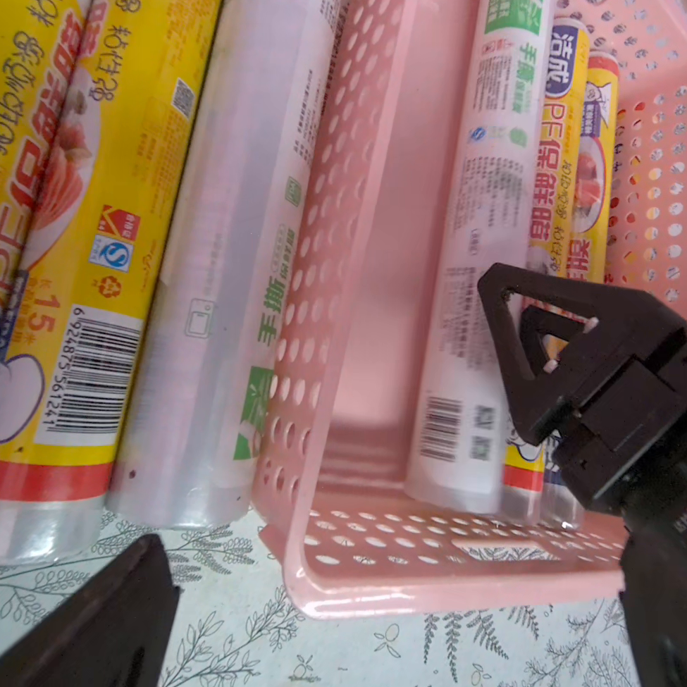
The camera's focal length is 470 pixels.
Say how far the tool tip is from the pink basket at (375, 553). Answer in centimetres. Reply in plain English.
The straight-line distance between the gripper tips and the pink basket at (375, 553) is 8.9 cm.

